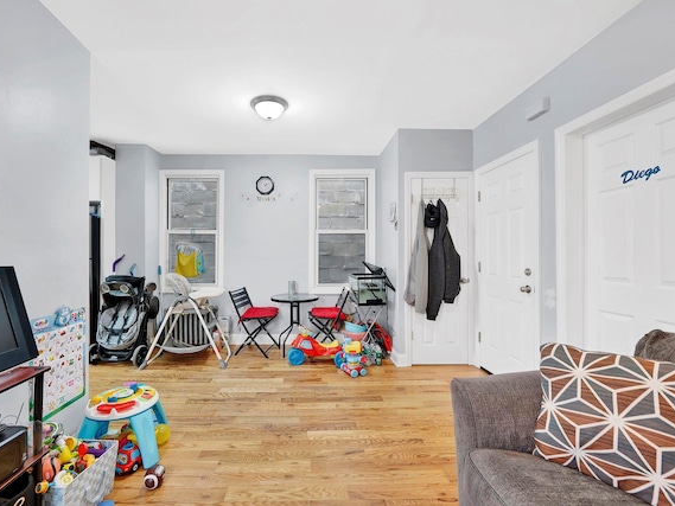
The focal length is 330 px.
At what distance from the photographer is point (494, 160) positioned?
3.10 meters

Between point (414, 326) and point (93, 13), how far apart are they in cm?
344

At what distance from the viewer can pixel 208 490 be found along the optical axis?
5.43 feet

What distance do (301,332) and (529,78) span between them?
3.07 meters

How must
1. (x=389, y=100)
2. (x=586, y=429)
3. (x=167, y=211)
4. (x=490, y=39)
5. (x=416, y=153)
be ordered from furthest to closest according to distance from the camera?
(x=167, y=211) > (x=416, y=153) > (x=389, y=100) > (x=490, y=39) > (x=586, y=429)

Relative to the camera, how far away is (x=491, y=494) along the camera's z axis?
1.03 meters

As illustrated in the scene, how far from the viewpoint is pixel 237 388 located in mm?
2886

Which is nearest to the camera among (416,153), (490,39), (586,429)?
(586,429)

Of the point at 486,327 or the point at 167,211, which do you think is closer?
the point at 486,327

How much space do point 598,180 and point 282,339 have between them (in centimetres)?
355

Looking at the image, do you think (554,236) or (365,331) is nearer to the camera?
(554,236)

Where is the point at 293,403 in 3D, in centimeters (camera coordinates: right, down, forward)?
(-35, 119, 260)

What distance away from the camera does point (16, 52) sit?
1511mm

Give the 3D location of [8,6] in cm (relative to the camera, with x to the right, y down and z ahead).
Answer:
(-152, -114, 147)

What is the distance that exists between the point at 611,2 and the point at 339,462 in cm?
286

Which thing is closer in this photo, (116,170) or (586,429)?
(586,429)

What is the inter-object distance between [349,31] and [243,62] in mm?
754

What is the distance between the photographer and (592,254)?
2.19 metres

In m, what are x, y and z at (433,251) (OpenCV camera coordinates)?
(0.97, -0.01, 3.40)

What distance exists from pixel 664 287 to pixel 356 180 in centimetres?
332

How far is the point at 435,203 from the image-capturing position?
3.48 meters

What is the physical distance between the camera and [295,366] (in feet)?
11.3

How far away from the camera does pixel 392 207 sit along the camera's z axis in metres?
3.71
